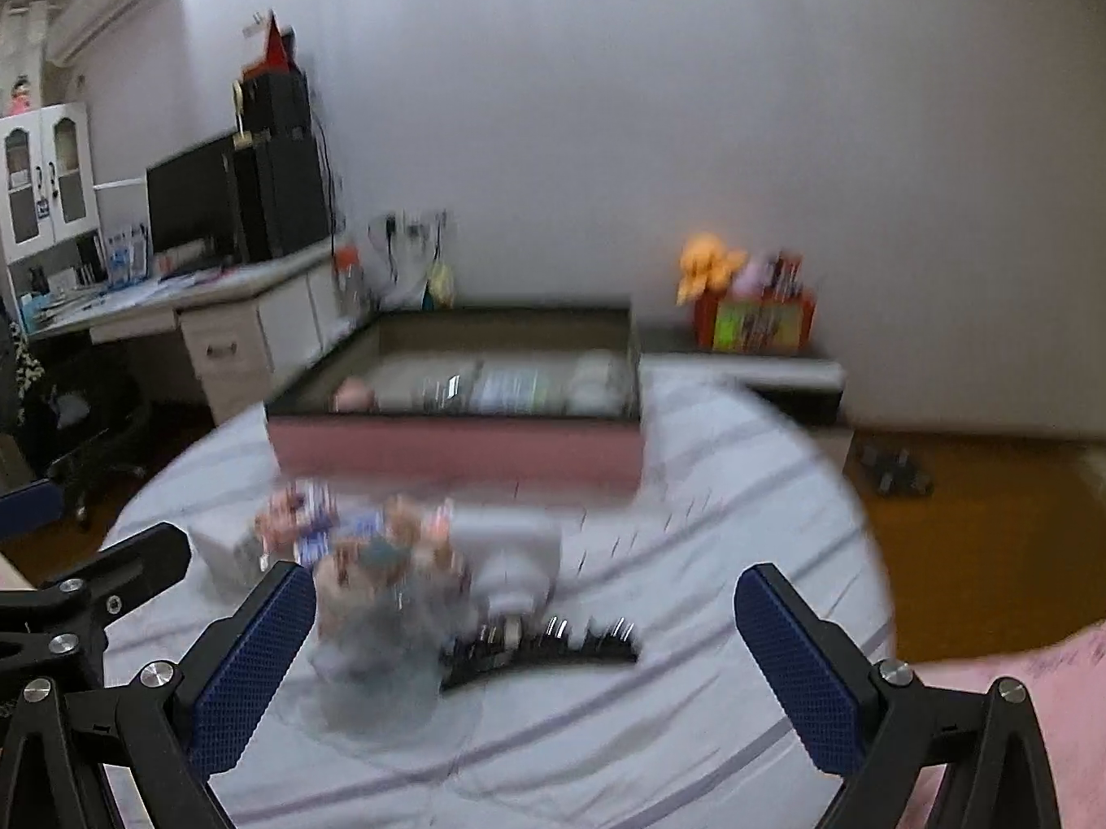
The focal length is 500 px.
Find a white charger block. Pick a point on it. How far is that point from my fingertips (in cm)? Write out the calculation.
Where the fingertips would meet: pixel (525, 564), depth ≈ 12.9 cm
White charger block: pixel (511, 549), depth ≈ 22.4 cm
Ahead = object depth - fingertip depth = 22.4 - 12.9 = 9.5 cm
Right of the fingertips ≈ -0.5 cm
Down from the fingertips ≈ 2.0 cm
Distance = sqrt(ahead^2 + right^2 + down^2) = sqrt(9.5^2 + (-0.5)^2 + 2.0^2) = 9.7 cm
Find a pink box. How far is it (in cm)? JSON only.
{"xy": [556, 348], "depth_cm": 49.8}
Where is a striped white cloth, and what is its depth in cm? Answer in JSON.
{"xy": [655, 792], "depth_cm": 14.6}
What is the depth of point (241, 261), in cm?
126.6
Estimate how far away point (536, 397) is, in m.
0.362
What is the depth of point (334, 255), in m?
1.379
